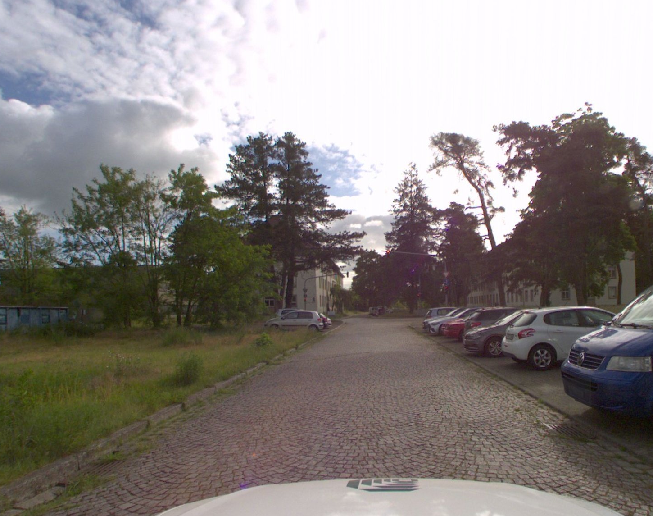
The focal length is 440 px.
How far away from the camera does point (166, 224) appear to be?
31568 millimetres

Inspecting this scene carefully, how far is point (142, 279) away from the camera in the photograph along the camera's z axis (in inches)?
1140

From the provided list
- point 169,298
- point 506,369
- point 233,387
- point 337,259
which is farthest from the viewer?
point 337,259

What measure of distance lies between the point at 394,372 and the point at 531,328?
3.47 m

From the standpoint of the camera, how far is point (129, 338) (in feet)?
75.7

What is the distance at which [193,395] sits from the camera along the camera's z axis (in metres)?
8.01

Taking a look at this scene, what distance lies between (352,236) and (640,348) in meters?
44.2

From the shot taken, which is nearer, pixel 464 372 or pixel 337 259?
pixel 464 372

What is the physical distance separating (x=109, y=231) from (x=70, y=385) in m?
20.7

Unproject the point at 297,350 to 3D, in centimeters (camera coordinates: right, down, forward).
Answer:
(-103, 359, 1698)

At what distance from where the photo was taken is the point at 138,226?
28.2 metres

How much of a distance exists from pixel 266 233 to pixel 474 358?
3413cm

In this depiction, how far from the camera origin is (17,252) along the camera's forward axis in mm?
55129

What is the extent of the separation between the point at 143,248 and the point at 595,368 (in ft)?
81.7

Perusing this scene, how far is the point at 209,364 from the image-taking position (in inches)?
422

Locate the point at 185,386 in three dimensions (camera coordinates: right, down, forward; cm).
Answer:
(-266, 245, 851)

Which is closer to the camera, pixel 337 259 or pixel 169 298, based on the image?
pixel 169 298

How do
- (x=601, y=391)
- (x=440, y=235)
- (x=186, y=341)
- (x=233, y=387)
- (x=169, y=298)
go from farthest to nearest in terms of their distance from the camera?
(x=440, y=235)
(x=169, y=298)
(x=186, y=341)
(x=233, y=387)
(x=601, y=391)

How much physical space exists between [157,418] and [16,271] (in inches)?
2329

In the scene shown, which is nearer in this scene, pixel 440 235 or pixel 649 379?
pixel 649 379

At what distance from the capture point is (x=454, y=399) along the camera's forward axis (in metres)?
6.79

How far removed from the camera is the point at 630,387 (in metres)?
4.53

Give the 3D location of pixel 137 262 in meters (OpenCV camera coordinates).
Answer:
(-10.38, 0.39, 26.03)
